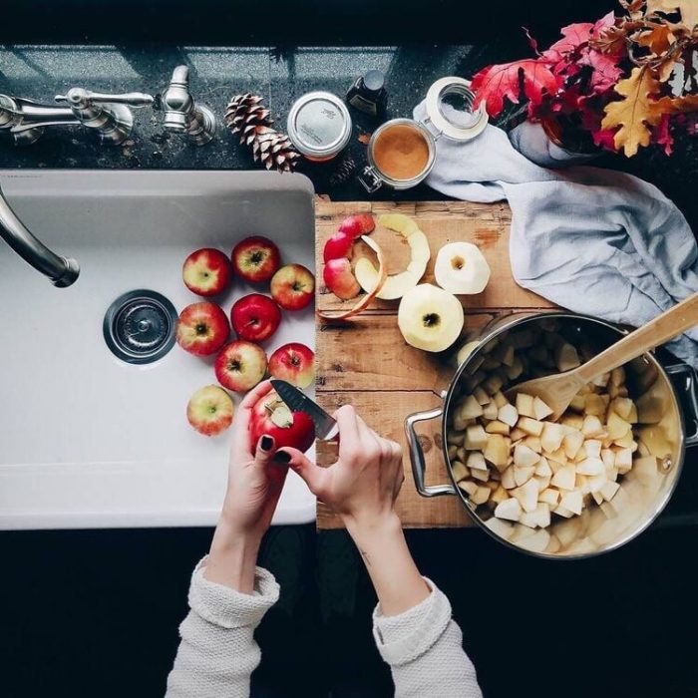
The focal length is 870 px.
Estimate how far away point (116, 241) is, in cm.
111.0
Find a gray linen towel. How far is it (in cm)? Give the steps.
Location: (579, 231)
Edges: (414, 114), (697, 329)
Size in the image = sqrt((697 - 414)**2 + (329 - 114)**2) = 355 px
True size ~ 40.1 cm
Depth = focal length * true size / size in the image = 870 * 40.1 / 355 = 98.3 cm
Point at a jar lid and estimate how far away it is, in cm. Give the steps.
Location: (319, 125)
Edges: (314, 92), (324, 156)
Size in the image = sqrt((324 - 314)**2 + (156 - 92)**2) = 65 px
True size ~ 7.3 cm
Depth = focal length * true size / size in the image = 870 * 7.3 / 65 = 97.7 cm
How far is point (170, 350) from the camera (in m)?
1.14
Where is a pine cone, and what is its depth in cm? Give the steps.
Location: (260, 133)
Edges: (232, 98), (292, 171)
Size in the image = sqrt((292 - 232)**2 + (171 - 98)**2) = 94 px
True size ~ 10.7 cm
Depth = focal length * true size / size in the image = 870 * 10.7 / 94 = 99.0 cm
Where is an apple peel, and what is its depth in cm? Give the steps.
Location: (369, 293)
Edges: (345, 319), (382, 250)
Size in the image = sqrt((382 - 345)**2 + (319 - 250)**2) = 78 px
True size ~ 8.5 cm
Depth = focal length * true size / size in the image = 870 * 8.5 / 78 = 94.8 cm
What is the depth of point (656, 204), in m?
0.97
